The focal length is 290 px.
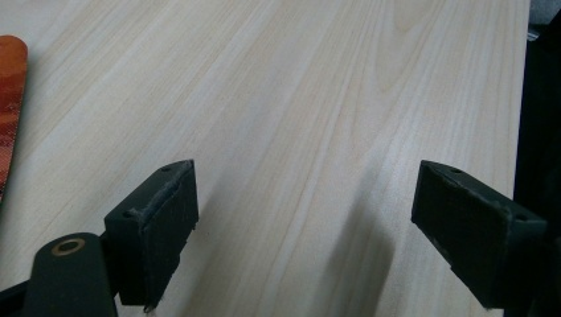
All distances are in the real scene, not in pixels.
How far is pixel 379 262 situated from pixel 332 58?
9.8 centimetres

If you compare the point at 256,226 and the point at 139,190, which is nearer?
the point at 139,190

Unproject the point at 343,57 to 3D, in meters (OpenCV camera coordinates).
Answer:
(0.032, -0.052, 0.146)

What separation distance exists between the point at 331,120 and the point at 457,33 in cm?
9.7

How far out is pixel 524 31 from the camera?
0.543 feet

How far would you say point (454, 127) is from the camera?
135 mm

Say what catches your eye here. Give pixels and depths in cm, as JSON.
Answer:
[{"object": "red packet", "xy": [9, 111], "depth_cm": 11.3}]

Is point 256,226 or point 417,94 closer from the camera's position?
point 256,226

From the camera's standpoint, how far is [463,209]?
6.5 cm

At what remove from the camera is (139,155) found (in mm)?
117

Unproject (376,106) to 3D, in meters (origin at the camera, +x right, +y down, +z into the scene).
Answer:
(0.045, -0.025, 0.136)

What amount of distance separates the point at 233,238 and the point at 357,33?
0.122 meters

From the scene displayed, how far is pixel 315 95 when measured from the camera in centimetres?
13.6

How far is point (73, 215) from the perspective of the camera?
10.6 cm

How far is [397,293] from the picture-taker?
0.344 ft

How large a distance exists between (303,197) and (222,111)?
52mm

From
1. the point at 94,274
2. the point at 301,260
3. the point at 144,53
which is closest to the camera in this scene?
the point at 94,274

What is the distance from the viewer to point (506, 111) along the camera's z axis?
14.1 centimetres
